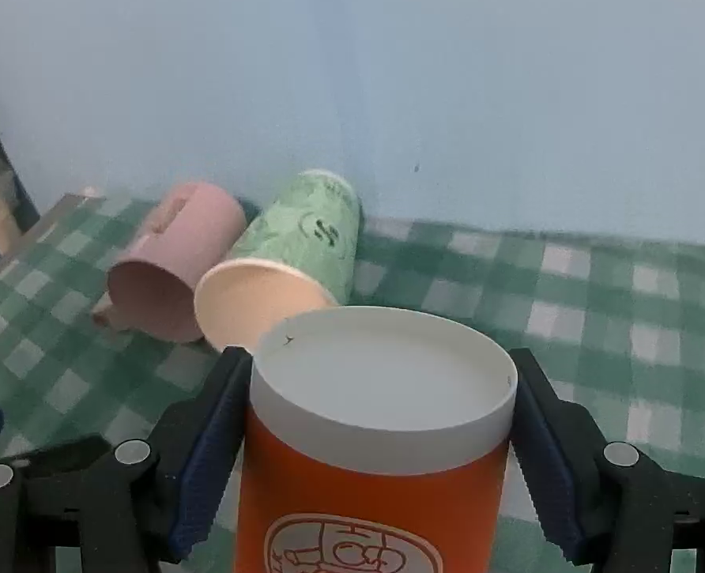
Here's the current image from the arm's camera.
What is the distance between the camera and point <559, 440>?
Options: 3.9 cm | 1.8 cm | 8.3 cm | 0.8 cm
8.3 cm
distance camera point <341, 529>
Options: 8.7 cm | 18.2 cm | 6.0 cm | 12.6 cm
8.7 cm
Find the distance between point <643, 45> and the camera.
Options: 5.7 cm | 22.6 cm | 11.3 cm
22.6 cm
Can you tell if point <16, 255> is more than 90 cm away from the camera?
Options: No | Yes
No
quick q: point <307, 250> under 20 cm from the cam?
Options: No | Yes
No
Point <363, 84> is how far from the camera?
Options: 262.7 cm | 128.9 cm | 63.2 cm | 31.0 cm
31.0 cm
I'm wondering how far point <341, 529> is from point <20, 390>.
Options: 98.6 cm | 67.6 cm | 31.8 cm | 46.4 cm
31.8 cm
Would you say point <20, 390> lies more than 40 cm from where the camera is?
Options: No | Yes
No
